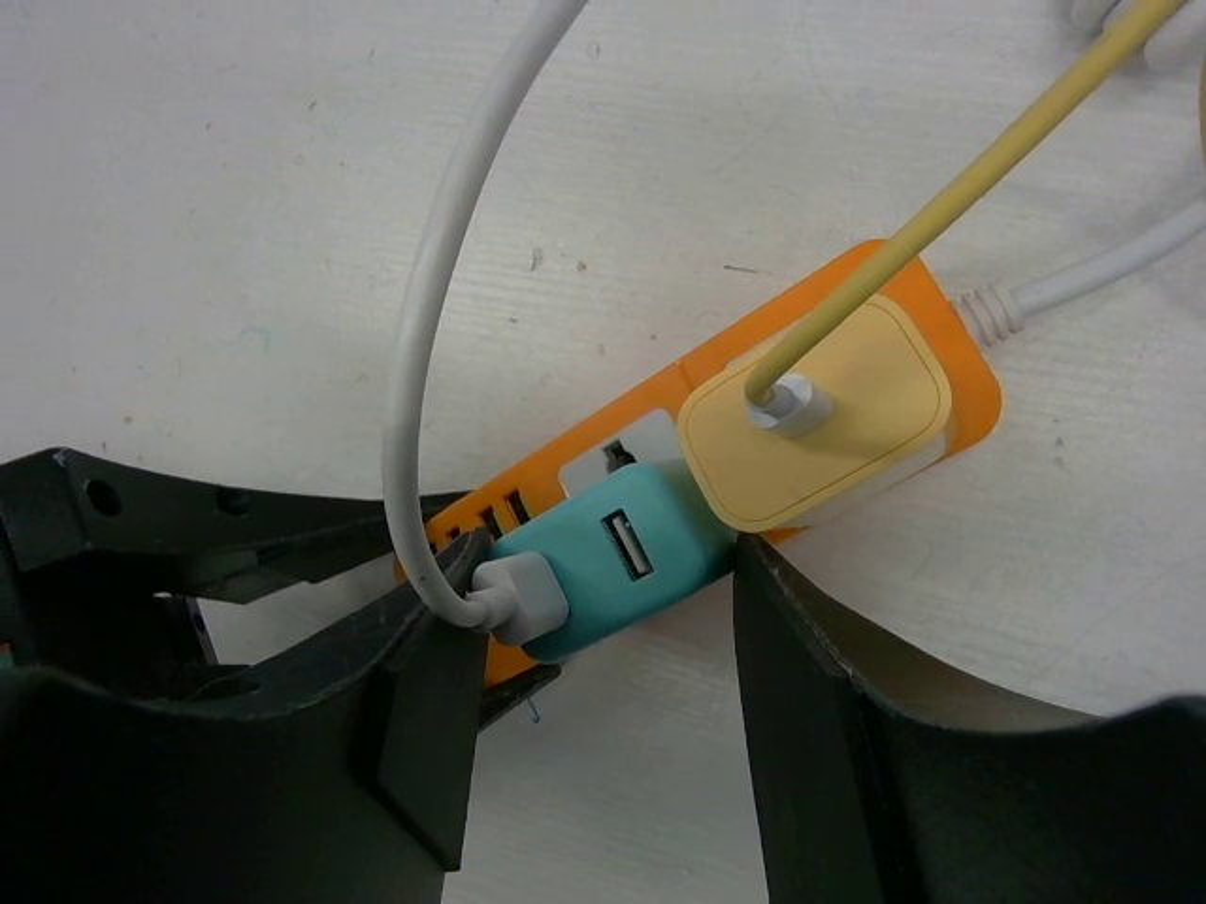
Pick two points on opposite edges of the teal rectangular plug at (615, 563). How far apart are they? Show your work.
Real span ≈ 2.6 cm
Endpoints: (580, 492), (643, 618)
Span in the image = √((643 - 580)² + (618 - 492)²) = 141 px
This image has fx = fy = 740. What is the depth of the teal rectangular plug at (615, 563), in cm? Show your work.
Distance from the camera = focal length · real span / span in the image = 740 · 2.6 / 141 = 13.6 cm
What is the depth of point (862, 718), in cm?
6.6
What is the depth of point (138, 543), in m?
0.139
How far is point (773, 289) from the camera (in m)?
0.209
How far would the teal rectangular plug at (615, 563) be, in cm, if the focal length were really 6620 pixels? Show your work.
Distance from the camera = focal length · real span / span in the image = 6620 · 2.6 / 141 = 122.1 cm
